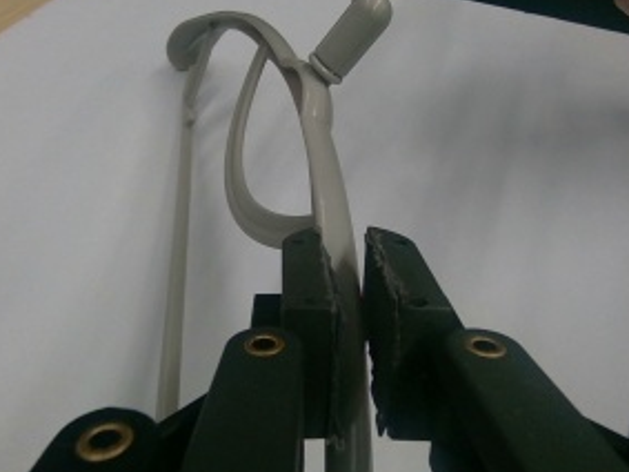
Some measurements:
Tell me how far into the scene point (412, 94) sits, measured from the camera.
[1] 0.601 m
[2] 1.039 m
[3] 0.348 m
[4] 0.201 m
[3] 0.348 m
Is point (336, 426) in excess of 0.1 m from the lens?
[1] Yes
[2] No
[2] No
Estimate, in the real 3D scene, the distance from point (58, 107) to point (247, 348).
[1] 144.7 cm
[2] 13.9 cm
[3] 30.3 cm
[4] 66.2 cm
[3] 30.3 cm
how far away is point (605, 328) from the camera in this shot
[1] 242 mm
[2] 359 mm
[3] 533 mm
[1] 242 mm
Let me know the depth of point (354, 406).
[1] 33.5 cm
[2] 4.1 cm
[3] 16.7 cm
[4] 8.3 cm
[4] 8.3 cm
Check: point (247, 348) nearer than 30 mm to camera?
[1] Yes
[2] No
[2] No
